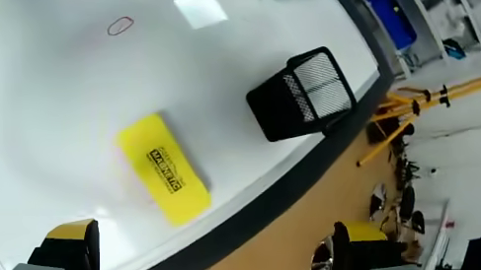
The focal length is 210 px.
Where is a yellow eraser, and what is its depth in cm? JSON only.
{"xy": [148, 145], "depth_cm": 19.3}
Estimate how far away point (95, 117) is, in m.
0.202
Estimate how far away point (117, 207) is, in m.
0.196
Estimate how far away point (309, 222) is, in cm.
119.6
